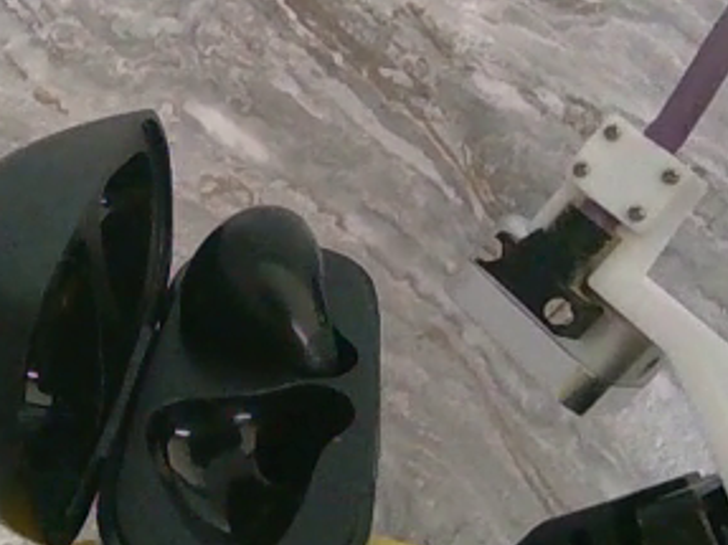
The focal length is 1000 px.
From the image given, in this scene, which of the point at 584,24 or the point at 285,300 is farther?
the point at 584,24

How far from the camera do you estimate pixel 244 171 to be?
32.4cm

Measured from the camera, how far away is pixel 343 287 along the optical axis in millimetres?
89

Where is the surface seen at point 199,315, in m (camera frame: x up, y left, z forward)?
(-0.004, 0.014, 0.082)

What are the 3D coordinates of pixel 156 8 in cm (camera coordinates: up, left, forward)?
(9.1, 7.1, 33.3)

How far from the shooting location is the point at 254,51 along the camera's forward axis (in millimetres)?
355

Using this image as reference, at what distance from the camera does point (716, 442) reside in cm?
18.1

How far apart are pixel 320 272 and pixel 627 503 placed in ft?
0.369

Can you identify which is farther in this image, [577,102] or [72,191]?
[577,102]

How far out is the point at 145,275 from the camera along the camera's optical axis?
82mm

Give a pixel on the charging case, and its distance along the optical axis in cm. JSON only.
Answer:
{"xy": [239, 503], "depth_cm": 7.6}

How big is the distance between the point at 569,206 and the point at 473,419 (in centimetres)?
14.9

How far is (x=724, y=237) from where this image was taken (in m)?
0.498

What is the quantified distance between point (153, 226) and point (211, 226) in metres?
0.222

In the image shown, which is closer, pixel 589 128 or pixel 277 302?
pixel 277 302

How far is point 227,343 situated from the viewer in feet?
0.267

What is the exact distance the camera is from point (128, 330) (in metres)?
0.079

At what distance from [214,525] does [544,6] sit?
0.463 m
